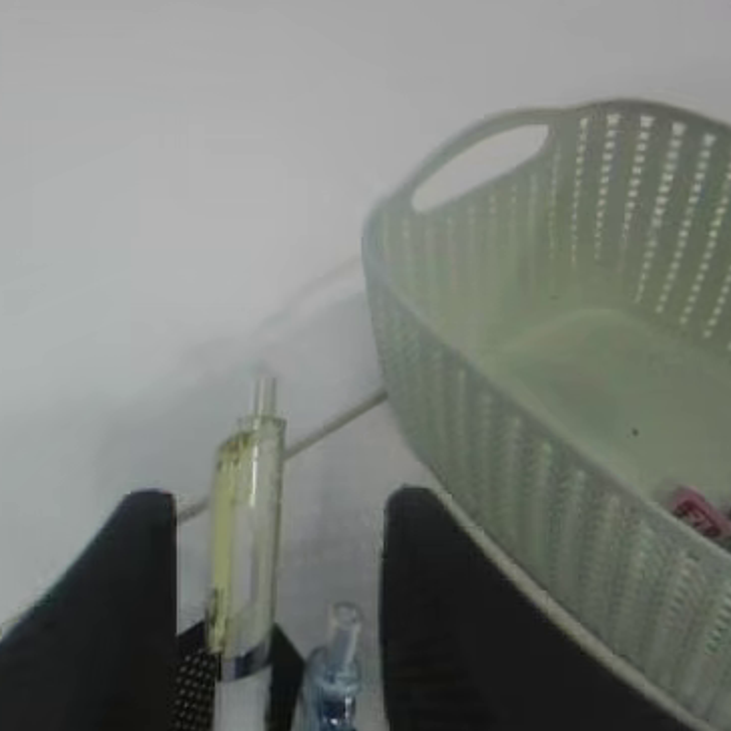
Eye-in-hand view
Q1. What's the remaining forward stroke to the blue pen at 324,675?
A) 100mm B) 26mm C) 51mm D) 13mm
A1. C

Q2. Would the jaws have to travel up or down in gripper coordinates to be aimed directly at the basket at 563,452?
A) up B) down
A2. B

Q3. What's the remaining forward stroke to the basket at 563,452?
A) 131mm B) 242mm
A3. A

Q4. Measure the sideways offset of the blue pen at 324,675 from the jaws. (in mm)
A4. Right 10mm

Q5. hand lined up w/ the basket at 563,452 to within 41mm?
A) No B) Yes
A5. A

